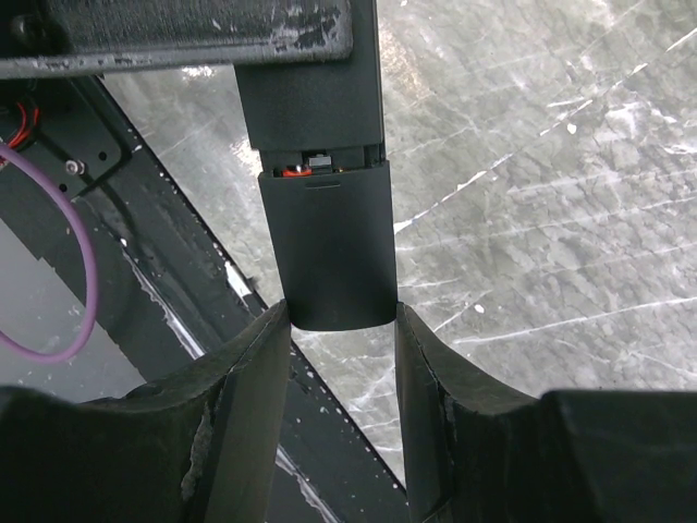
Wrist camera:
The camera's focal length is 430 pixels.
What distance is point (459, 156) from the camera at? Use mm.

302

If I'm looking through this camera, how far away is point (600, 262)? Use mm.

312

what is the distance from camera to point (268, 425) minus the distance to point (457, 389)
Use mm.

29

am i right that point (87, 70) is further from camera than point (562, 435)

yep

Kindly provide the distance between point (600, 262) and point (457, 389). Use mm.

287

depth from camera for point (487, 117)
Use mm.

296

